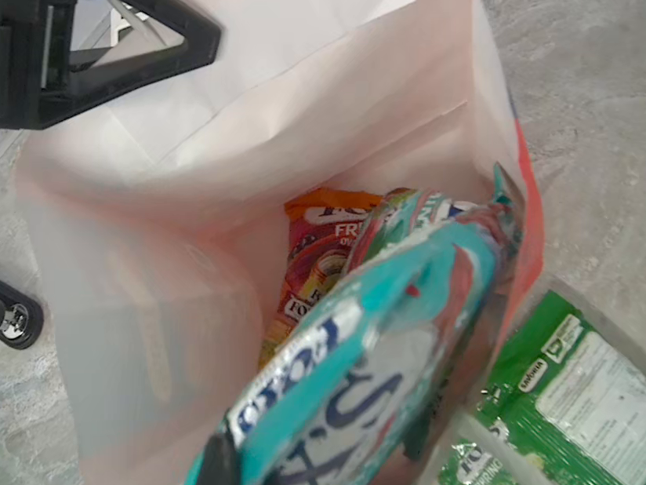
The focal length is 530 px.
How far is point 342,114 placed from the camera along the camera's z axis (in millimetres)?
256

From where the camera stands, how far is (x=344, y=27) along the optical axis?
21.2 centimetres

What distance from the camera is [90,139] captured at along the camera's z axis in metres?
0.214

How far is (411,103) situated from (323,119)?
0.053 m

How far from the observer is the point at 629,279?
1.260ft

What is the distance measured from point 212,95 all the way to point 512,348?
0.844 feet

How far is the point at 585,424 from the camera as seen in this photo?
343 millimetres

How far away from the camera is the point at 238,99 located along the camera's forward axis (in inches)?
8.91

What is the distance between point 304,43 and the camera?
0.703 feet

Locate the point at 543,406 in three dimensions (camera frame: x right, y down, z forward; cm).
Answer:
(12.6, 8.7, 35.3)

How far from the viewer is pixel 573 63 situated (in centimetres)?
42.1

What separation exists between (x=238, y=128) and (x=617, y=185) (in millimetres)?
288

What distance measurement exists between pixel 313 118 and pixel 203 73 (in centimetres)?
5.7

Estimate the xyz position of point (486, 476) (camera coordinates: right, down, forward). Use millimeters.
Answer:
(93, 127, 358)

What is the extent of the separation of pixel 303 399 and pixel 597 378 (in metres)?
0.314

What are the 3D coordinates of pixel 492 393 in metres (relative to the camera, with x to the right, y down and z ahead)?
(0.103, 0.086, 0.373)

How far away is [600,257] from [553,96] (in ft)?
0.378

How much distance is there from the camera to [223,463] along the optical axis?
0.255 ft
